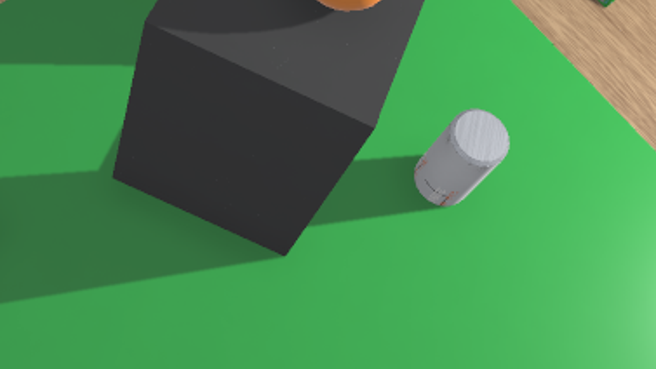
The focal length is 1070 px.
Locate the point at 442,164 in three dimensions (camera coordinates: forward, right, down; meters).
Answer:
(1.134, 0.121, -0.021)

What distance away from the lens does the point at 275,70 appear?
84.5 cm

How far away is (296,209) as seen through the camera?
3.369 ft

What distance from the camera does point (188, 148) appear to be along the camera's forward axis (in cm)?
99.6

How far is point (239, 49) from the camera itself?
0.84 m

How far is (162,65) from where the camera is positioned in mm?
880

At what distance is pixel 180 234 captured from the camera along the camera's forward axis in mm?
1114

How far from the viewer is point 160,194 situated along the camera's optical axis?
3.639 ft

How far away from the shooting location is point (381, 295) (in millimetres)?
1147

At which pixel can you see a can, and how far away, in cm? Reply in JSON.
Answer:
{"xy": [461, 157], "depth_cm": 110.0}

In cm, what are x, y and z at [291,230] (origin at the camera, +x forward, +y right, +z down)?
(107.2, -3.7, 4.6)

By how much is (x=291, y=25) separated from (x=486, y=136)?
1.062 ft
